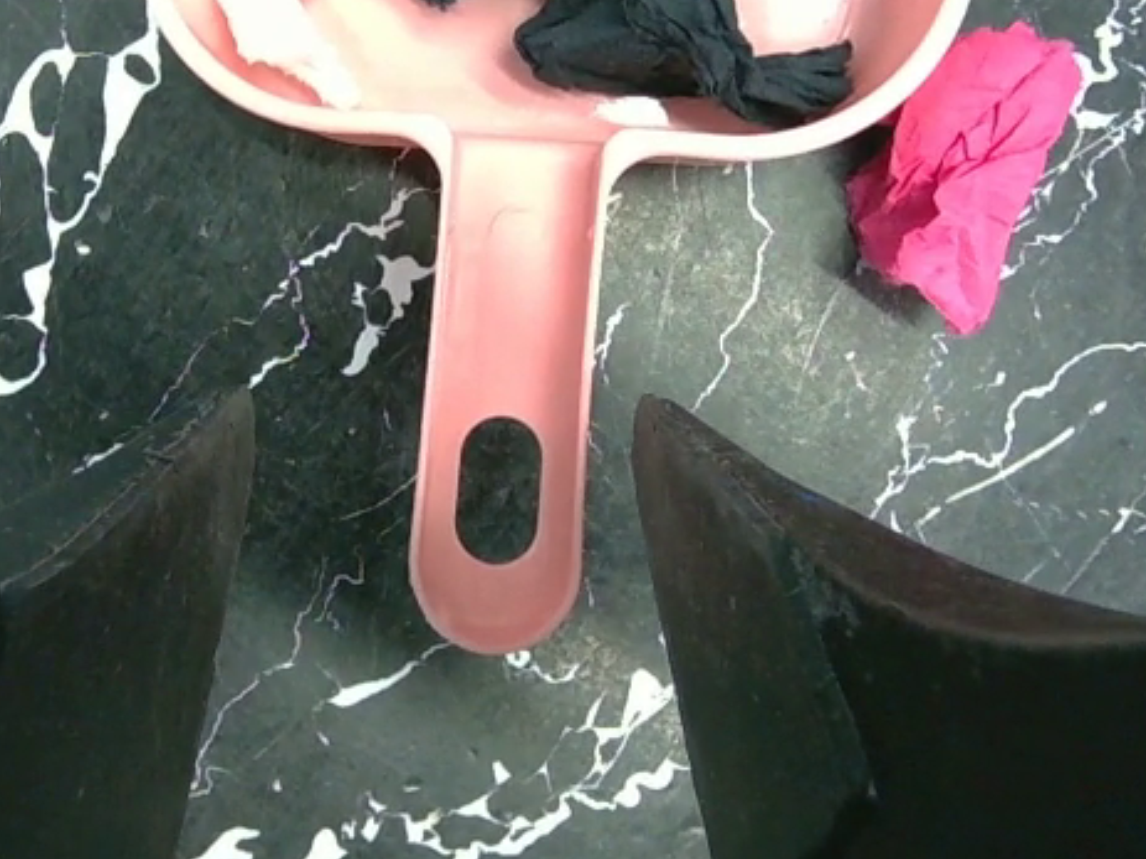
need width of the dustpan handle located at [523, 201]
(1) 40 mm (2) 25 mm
2

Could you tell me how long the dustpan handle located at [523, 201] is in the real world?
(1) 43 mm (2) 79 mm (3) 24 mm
2

